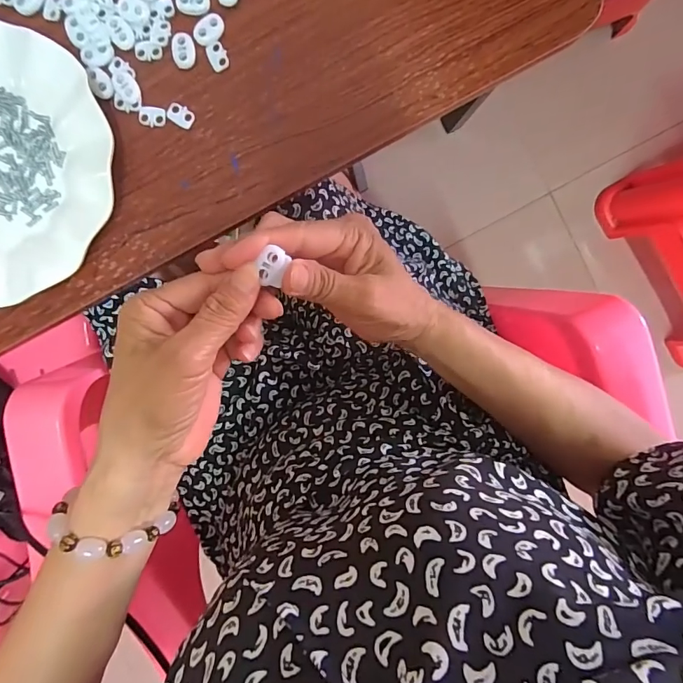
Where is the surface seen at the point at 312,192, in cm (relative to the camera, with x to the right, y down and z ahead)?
(-2.7, -14.0, 39.5)

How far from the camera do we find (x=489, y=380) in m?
0.309

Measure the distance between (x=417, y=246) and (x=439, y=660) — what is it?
0.441 meters

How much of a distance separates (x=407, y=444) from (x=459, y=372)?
6.8 centimetres

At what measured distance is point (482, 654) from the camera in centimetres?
16.4

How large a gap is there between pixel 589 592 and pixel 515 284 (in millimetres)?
781

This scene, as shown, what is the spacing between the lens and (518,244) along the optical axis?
2.842 feet

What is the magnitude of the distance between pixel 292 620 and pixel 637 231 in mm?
886

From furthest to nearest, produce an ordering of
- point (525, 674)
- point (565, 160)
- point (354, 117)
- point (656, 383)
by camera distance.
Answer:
point (565, 160) > point (656, 383) > point (354, 117) > point (525, 674)

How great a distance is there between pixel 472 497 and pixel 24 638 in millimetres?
253

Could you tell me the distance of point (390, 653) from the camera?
6.67 inches

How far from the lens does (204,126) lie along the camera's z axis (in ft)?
0.973

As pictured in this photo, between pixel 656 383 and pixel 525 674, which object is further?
pixel 656 383

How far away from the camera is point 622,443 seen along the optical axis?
0.310m

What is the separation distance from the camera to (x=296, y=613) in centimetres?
18.8

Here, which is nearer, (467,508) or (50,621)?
(467,508)

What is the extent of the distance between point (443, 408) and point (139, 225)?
10.77 inches

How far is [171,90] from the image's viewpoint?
290mm

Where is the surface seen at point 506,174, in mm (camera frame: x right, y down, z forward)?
(317, -326, 830)

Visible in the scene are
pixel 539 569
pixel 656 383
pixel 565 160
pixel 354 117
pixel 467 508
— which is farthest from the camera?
pixel 565 160

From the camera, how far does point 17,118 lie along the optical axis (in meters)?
0.285

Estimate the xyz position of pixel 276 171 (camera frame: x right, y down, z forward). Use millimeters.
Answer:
(-47, -123, 302)

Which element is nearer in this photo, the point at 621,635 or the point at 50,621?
the point at 621,635
